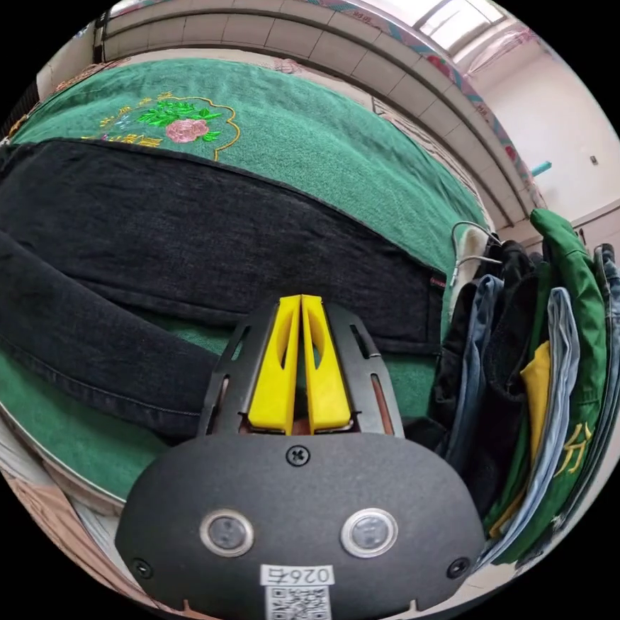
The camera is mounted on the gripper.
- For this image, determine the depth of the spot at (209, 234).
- 0.221 metres
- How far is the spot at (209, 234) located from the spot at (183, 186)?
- 0.094 metres
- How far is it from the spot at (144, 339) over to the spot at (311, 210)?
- 0.273 metres
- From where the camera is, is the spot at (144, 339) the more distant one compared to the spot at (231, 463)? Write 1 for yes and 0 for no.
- 1
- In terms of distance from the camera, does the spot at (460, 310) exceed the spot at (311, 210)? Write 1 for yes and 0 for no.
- 1
